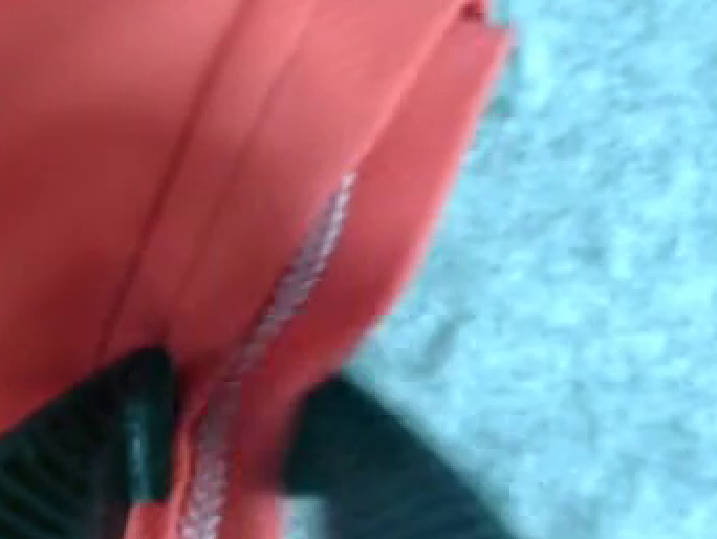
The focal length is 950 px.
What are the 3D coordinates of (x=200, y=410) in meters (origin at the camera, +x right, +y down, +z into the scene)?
(-0.021, 0.018, 0.124)

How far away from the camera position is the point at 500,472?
0.440ft

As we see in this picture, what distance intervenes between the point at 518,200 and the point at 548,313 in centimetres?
1.6

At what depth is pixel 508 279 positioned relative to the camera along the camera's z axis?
0.131 metres

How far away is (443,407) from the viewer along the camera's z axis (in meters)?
0.134

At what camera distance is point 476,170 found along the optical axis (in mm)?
130

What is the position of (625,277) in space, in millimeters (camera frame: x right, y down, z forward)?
(35, 1, 131)

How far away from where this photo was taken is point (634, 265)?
0.131m

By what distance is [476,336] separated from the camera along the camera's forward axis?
132 mm

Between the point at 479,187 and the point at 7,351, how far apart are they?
6.9cm

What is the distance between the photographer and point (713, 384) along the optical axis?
0.436 feet

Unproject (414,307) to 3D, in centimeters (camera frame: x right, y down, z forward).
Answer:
(0.7, 0.5, 13.2)

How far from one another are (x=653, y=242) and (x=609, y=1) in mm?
32

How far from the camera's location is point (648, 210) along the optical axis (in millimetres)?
130

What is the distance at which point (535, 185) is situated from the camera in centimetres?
13.0
